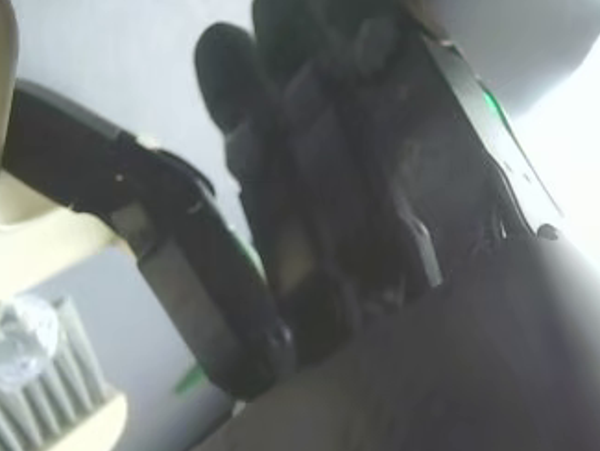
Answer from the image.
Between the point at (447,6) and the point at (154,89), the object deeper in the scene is the point at (447,6).
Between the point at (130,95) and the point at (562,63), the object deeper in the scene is the point at (562,63).
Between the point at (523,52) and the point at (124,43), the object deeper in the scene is the point at (523,52).
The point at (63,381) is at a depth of 29.6 centimeters.
